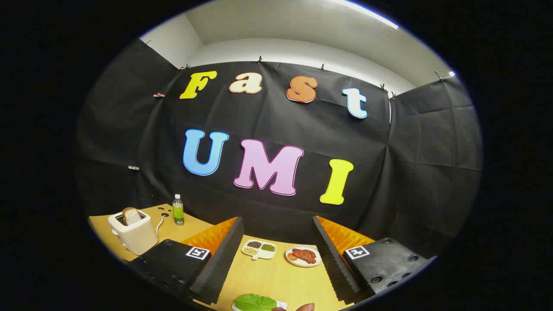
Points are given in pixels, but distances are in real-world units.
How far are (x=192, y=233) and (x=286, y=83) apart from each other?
1183 millimetres

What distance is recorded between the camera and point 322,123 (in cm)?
79.8

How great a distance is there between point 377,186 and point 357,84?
882mm

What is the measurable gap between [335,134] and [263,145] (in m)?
0.431

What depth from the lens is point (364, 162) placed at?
30.85 inches

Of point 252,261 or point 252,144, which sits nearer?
point 252,261

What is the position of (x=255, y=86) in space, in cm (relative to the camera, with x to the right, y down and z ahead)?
(-17.0, -57.9, 82.4)

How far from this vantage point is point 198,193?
764 mm

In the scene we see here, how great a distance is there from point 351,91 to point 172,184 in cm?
147.9

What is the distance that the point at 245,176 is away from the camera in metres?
0.767

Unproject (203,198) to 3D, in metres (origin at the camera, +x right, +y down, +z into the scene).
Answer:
(-0.483, 0.264, 0.763)

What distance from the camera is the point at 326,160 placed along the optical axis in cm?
78.0

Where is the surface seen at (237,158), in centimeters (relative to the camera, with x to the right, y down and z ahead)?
(-24.5, -1.9, 77.6)

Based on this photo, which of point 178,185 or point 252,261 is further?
point 178,185

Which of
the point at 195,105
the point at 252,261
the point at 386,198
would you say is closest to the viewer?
the point at 252,261

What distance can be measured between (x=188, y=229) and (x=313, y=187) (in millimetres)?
759

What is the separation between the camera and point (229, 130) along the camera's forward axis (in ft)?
2.593

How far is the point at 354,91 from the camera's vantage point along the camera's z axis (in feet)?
2.652

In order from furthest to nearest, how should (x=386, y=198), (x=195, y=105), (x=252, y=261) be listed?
(x=195, y=105), (x=386, y=198), (x=252, y=261)

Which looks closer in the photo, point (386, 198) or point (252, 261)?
point (252, 261)

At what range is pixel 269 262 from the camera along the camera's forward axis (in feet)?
1.499

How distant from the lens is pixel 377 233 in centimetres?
65.6

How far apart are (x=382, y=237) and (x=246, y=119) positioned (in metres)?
1.250
